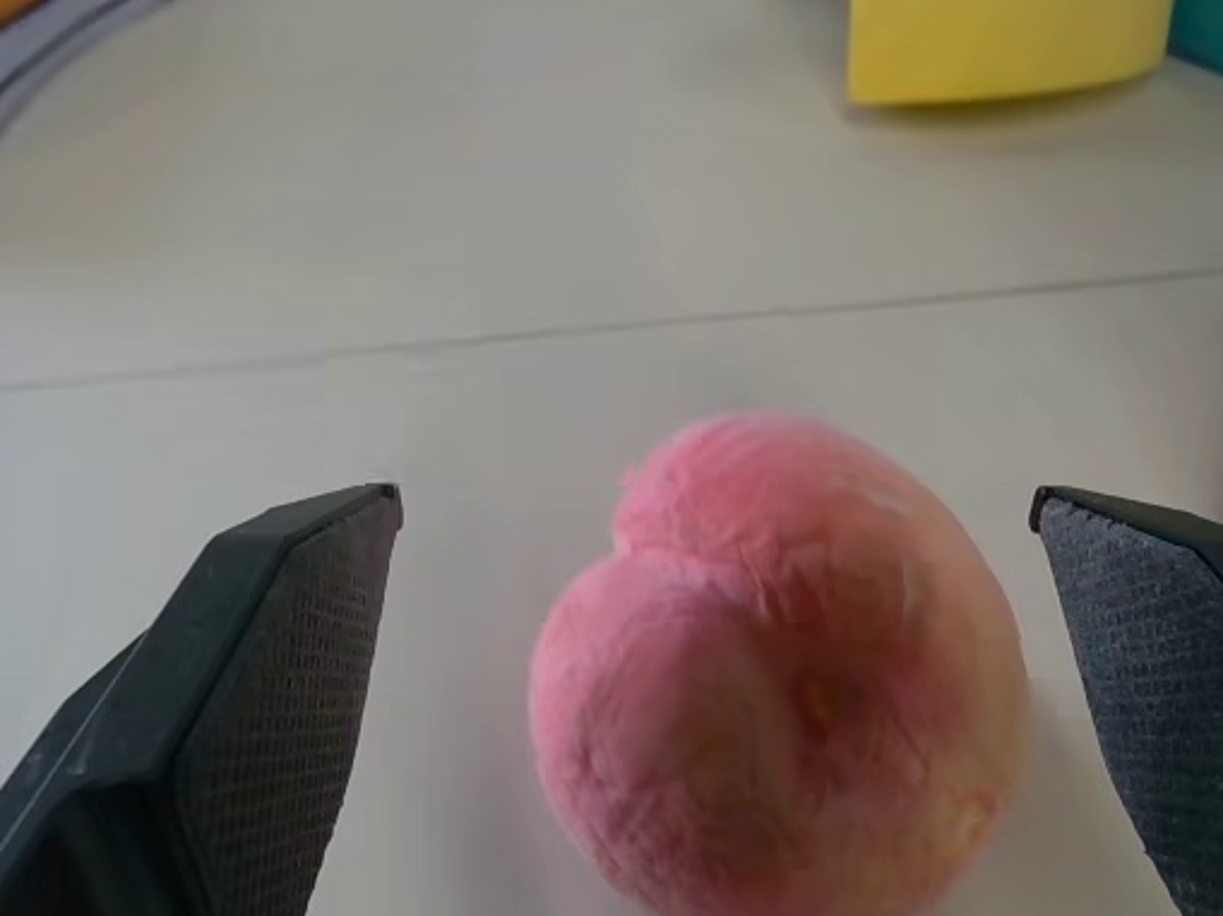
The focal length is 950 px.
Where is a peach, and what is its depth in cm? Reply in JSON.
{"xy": [772, 676], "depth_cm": 11.1}
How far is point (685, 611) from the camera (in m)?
0.116
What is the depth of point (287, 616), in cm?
7.3
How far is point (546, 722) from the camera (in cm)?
12.1
